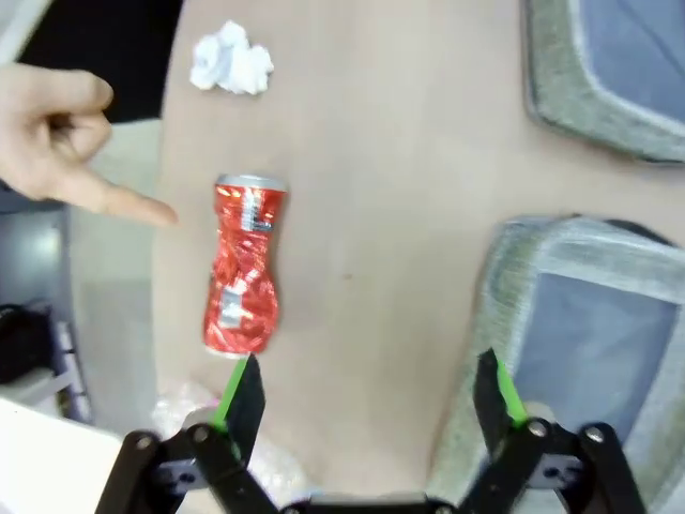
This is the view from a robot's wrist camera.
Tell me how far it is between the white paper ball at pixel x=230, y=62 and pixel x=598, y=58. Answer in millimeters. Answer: Roughly 274 millimeters in a straight line.
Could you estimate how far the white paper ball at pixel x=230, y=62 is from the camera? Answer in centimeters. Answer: I'd say 24.1 centimeters.
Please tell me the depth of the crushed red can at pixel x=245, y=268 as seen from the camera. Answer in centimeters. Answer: Its depth is about 25.4 centimeters.
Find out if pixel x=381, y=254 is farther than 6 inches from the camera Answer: Yes
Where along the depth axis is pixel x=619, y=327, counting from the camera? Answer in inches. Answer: Pixel x=619, y=327 sits about 10.1 inches away.
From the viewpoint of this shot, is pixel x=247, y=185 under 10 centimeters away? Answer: No
